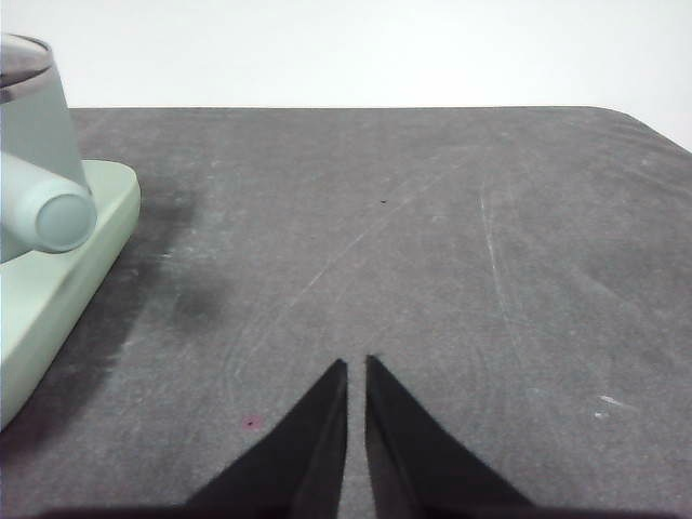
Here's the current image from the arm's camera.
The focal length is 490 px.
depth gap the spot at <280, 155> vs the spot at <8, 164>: 33.4 centimetres
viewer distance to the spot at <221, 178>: 48.7 centimetres
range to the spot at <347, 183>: 48.7 centimetres
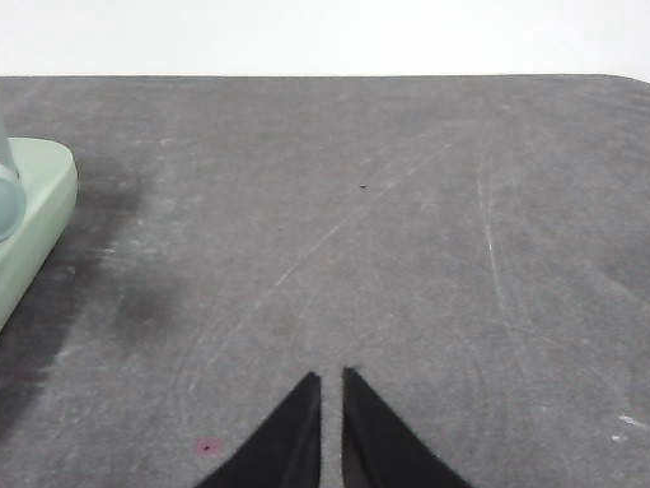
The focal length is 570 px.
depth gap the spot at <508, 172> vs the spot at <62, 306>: 16.0 centimetres
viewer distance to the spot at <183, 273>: 35.3 centimetres
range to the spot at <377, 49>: 68.1 centimetres
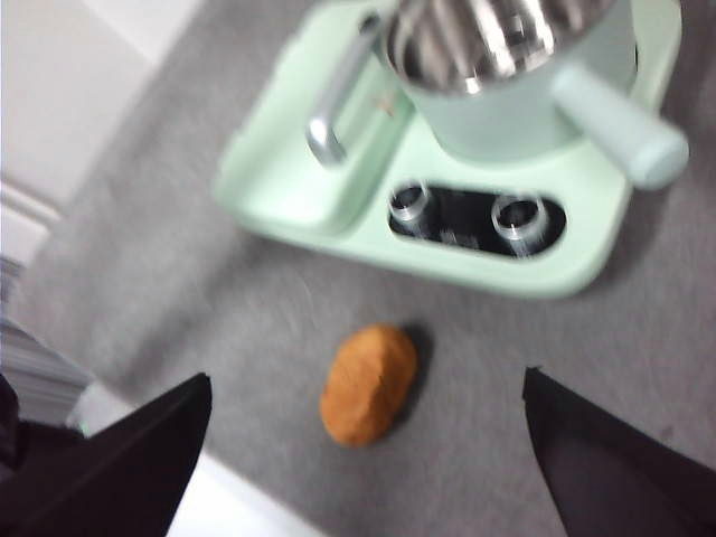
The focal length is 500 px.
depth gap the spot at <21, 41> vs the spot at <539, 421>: 116.8 centimetres
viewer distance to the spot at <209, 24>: 85.9 centimetres
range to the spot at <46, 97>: 136.4 centimetres
